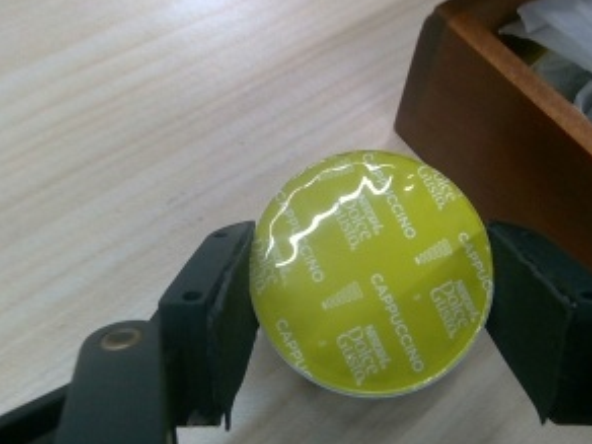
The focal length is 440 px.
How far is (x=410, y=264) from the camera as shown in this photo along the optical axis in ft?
0.27

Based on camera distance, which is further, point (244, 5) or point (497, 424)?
point (244, 5)

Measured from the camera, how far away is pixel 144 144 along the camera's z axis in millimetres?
153

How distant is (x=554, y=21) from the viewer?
10.8 centimetres

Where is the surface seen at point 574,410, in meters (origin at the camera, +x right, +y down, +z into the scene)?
(0.045, 0.030, 0.067)

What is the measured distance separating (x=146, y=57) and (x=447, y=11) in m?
0.11

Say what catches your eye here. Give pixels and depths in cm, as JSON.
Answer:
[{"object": "yellow-green coffee capsule", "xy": [370, 274], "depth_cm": 8.2}]

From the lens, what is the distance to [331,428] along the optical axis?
11.9 cm

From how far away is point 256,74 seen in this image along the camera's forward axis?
6.44 inches

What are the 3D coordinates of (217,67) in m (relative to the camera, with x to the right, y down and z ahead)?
(-0.028, -0.057, 0.165)

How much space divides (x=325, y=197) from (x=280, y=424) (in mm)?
69

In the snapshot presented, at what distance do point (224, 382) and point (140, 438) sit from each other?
1.01 inches

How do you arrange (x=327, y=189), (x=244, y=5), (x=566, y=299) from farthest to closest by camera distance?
(x=244, y=5) → (x=327, y=189) → (x=566, y=299)

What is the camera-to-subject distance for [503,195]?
121mm

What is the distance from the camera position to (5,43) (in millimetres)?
170

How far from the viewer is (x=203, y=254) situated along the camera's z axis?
0.276ft

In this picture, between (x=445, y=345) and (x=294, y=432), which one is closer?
(x=445, y=345)

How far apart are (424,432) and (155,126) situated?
129mm
